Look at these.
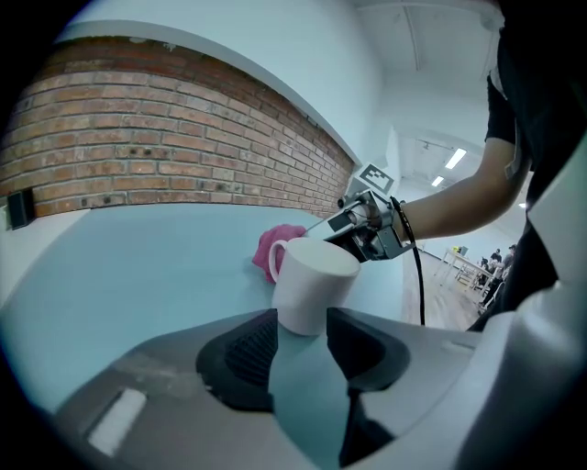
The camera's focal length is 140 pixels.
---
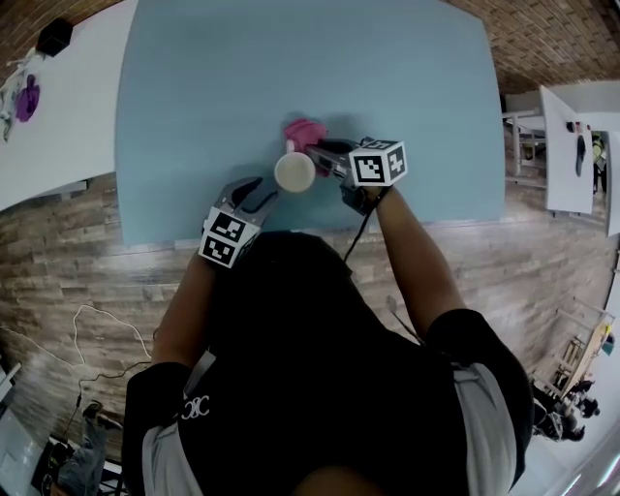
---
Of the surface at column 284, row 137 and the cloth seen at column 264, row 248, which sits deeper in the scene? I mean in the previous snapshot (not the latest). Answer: surface at column 284, row 137
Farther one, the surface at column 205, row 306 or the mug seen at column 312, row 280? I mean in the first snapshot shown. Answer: surface at column 205, row 306
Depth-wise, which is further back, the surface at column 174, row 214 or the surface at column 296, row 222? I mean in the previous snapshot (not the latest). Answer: surface at column 296, row 222
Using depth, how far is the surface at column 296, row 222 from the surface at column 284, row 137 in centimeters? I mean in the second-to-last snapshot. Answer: 55.4
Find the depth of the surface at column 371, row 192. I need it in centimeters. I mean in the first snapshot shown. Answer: 17.8
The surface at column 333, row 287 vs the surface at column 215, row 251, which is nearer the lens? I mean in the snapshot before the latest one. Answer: surface at column 333, row 287
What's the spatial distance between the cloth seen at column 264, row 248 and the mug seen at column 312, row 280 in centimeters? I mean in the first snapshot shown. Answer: 11.0
